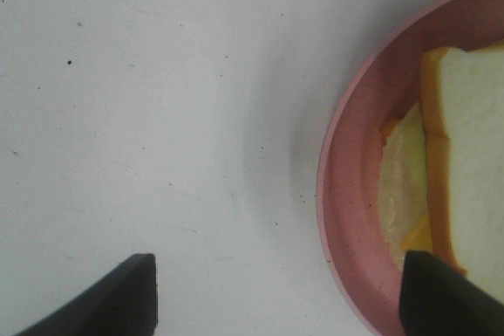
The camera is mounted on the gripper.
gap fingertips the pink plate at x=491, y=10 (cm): 17.8
